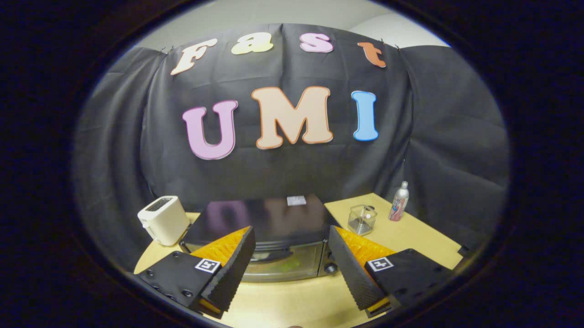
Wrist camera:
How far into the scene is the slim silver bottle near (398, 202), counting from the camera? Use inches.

18.7

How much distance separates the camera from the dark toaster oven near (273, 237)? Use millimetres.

251

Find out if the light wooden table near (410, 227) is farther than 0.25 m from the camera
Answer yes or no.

yes

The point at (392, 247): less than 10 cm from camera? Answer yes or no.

no

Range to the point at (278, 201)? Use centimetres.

40.3

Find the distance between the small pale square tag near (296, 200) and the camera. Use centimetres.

40.1

